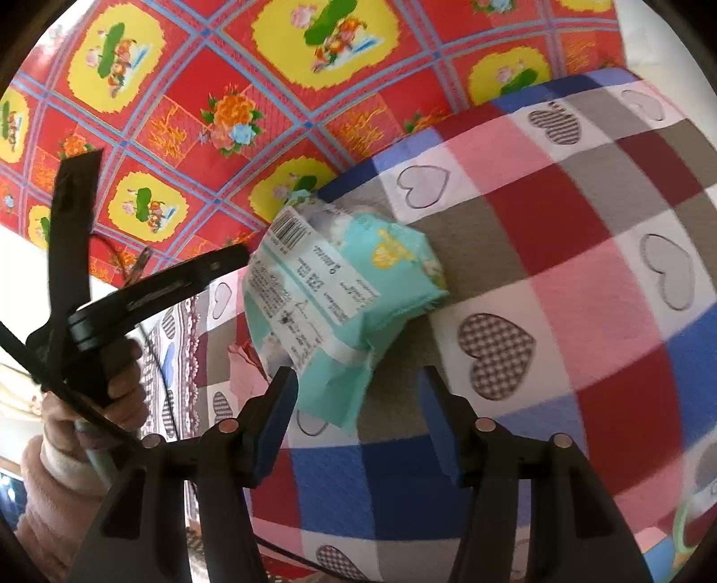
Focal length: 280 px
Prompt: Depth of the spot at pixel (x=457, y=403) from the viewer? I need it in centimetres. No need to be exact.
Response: 9 centimetres.

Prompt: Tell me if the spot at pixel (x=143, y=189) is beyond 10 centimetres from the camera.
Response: Yes.

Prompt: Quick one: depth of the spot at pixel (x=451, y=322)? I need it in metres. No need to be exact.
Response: 0.18 metres.

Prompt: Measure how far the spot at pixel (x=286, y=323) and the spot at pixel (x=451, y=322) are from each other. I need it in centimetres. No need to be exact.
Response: 13 centimetres.

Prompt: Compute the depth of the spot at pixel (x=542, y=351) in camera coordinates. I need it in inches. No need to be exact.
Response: 5 inches.

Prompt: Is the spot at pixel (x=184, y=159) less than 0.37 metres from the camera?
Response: Yes.

